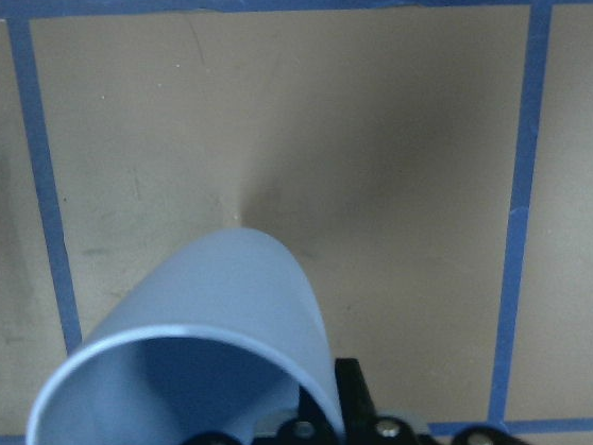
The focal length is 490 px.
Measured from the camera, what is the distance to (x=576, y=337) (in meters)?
0.28

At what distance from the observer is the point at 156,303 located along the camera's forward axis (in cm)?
12.8

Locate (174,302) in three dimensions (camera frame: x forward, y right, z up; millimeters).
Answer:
(127, -31, -20)

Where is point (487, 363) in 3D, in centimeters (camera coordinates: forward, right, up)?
(28.1, 10.7, -8.0)

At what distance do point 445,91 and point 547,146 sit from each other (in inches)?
2.31

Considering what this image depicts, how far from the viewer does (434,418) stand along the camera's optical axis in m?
0.29

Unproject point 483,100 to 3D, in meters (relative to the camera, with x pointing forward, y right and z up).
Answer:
(0.234, 0.089, 0.058)

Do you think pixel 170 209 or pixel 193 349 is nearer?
pixel 193 349

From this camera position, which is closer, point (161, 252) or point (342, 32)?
point (342, 32)

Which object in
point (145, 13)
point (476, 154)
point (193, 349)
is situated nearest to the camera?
point (193, 349)

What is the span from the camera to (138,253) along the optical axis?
25.6cm

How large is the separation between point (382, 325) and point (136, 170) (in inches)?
6.01

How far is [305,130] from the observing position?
23.7 centimetres

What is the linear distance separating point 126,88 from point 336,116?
0.10 metres

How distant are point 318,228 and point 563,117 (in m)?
0.13

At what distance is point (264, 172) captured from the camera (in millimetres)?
243

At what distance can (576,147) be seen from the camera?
0.24m

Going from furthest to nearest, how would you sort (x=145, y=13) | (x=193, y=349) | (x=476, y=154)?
1. (x=476, y=154)
2. (x=145, y=13)
3. (x=193, y=349)

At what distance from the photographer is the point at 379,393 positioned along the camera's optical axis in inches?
11.26

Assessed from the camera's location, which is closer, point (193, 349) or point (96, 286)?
point (193, 349)

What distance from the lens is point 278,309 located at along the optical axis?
0.14 meters

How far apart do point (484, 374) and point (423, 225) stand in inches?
3.89
